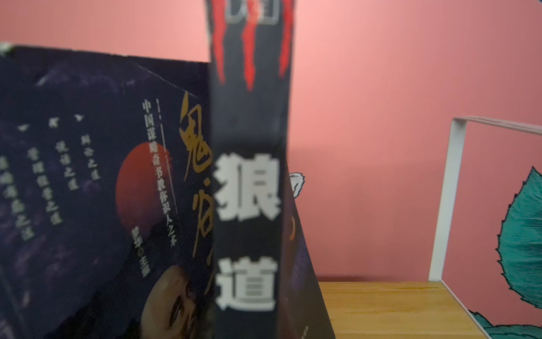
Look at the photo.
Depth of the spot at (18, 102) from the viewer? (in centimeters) Roughly 4.9 cm from the viewpoint.
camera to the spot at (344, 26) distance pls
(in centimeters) Maybe 33.6 cm.
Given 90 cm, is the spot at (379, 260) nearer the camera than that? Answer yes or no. yes
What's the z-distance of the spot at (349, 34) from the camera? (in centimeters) I'd say 33.8 cm.
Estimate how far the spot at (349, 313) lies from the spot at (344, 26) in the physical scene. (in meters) About 0.310 m apart.
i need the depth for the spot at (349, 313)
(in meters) It's 0.241 m away.
